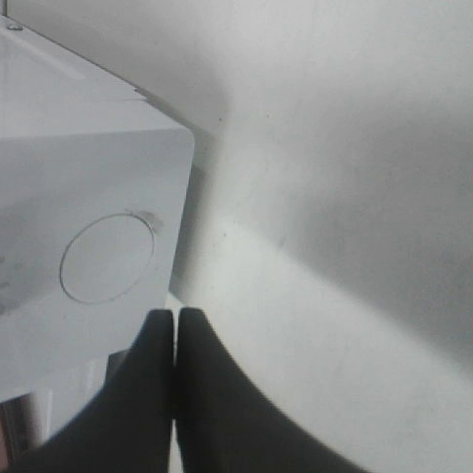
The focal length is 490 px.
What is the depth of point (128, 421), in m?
0.07
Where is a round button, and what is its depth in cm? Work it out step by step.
Pixel: (106, 258)
Edge pixels: (70, 296), (144, 221)
Size in pixels = sqrt((144 - 70)^2 + (296 - 221)^2) = 105 px
True size: about 3.5 cm
Distance = focal length * true size / size in pixels = 490 * 3.5 / 105 = 16.3 cm
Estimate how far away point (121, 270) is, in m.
0.17
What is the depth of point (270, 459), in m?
0.06
